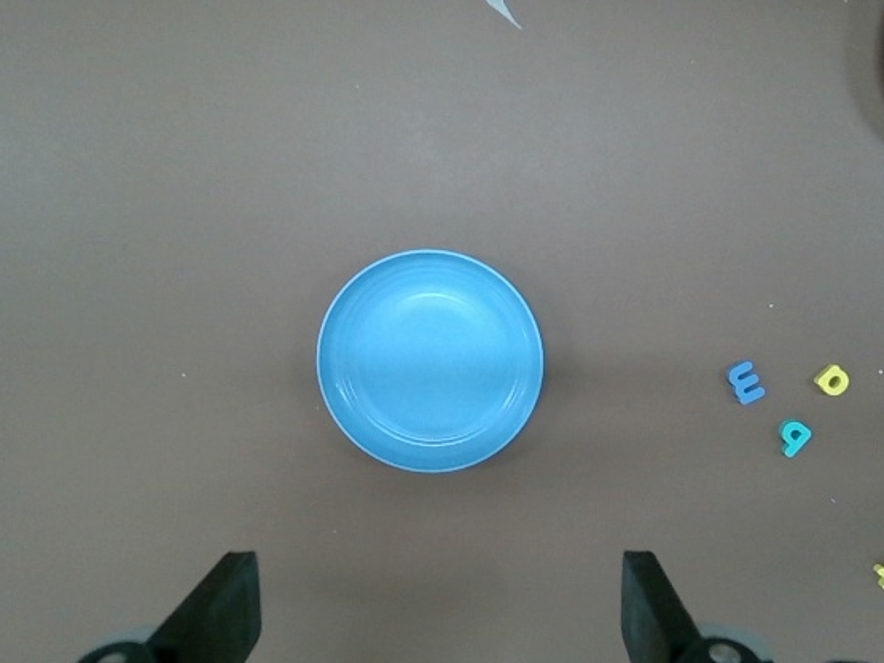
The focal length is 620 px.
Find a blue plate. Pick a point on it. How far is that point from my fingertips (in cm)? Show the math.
Where the fingertips would meet: at (442, 565), depth ≈ 16.4 cm
Blue plate: at (430, 362), depth ≈ 55.9 cm
Ahead = object depth - fingertip depth = 55.9 - 16.4 = 39.5 cm
Right of the fingertips ≈ -3.5 cm
Down from the fingertips ≈ -3.5 cm
Distance = sqrt(ahead^2 + right^2 + down^2) = sqrt(39.5^2 + (-3.5)^2 + (-3.5)^2) = 39.8 cm
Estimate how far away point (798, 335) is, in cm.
55.9
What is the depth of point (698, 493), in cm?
58.1
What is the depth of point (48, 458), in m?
0.58
